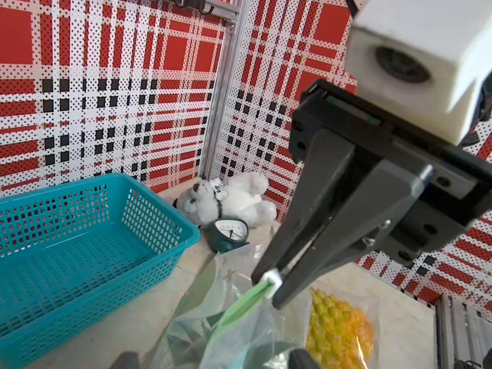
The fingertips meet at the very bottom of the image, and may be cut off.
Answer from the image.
Operator: Relative to my fingertips, how far to the side is the pineapple?
Robot: Approximately 18.8 cm right.
Operator: How much more must the gripper move forward for its fingers to be level with the pineapple?
Robot: About 22.7 cm along the axis.
